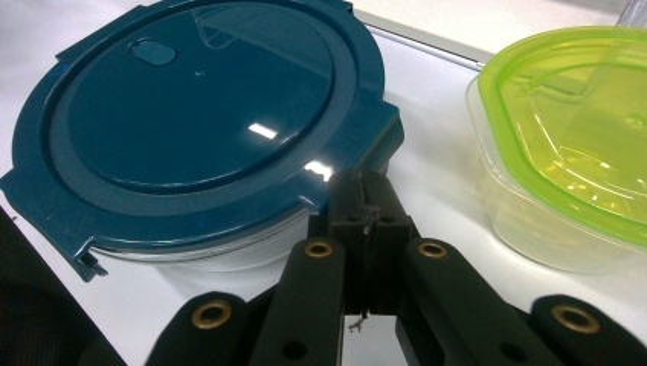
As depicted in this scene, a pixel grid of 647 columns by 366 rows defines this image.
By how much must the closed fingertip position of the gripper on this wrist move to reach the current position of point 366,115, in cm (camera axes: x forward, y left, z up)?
(-1.0, -0.5, 2.7)

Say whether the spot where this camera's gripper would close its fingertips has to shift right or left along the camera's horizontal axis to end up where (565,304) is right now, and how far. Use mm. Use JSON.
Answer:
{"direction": "right", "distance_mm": 35}

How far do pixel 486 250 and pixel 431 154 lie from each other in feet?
0.20

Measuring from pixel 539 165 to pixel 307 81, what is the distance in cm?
8.3

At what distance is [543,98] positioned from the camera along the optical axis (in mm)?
127

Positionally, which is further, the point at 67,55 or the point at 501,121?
the point at 67,55

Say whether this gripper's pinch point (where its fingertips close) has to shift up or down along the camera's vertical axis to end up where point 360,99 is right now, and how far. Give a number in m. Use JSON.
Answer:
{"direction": "up", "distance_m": 0.033}

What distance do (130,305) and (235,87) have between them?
11.5cm

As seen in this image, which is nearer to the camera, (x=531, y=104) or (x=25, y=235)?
(x=531, y=104)

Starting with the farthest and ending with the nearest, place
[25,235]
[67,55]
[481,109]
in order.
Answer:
[25,235]
[67,55]
[481,109]

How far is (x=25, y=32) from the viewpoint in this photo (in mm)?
293

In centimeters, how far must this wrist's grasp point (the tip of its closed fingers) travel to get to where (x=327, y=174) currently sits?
2.3

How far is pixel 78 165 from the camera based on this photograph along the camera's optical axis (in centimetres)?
10.5

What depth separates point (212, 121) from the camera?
0.11 meters

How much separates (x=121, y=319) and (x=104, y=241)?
8.7cm

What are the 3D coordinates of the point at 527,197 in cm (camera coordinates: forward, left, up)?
(10.5, -6.5, -0.5)

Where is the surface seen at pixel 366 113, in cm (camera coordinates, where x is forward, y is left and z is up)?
(10.2, -1.4, 2.1)

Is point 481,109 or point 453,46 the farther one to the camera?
point 453,46

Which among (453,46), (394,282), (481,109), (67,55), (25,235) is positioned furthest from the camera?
(453,46)

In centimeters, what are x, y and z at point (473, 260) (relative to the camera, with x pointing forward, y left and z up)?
(15.3, -7.0, -3.6)

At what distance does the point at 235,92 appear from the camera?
11.9 centimetres

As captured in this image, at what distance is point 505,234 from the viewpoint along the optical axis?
15.5 cm

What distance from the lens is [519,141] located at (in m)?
0.11

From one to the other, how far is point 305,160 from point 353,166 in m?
0.01

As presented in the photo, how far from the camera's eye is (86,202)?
0.317ft

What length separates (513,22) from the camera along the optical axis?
0.22m

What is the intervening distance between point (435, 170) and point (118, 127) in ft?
0.49
